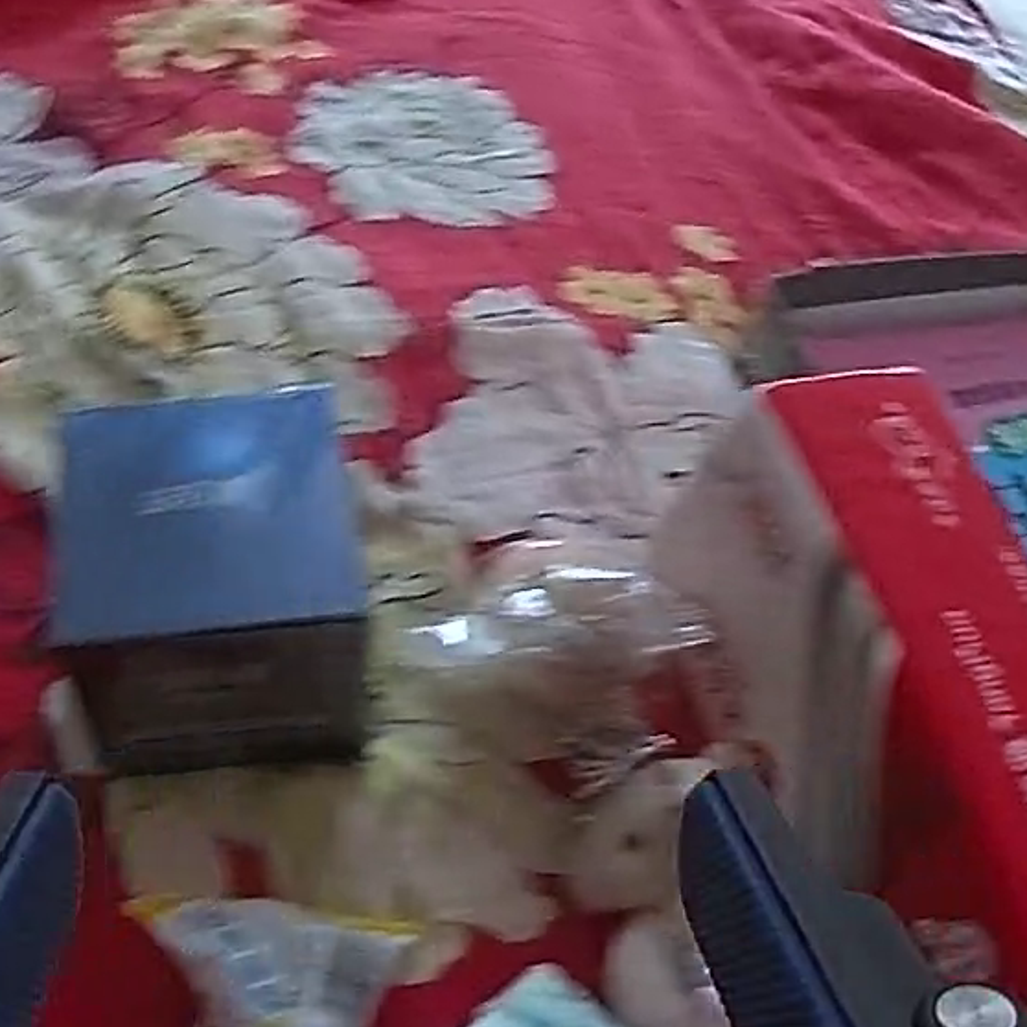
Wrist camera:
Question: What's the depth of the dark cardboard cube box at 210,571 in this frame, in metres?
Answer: 0.26 m

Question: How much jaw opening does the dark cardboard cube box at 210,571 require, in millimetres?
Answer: 75 mm

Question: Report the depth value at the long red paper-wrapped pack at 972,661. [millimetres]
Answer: 240 mm

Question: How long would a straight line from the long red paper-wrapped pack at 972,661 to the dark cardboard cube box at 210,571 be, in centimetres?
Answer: 18 cm

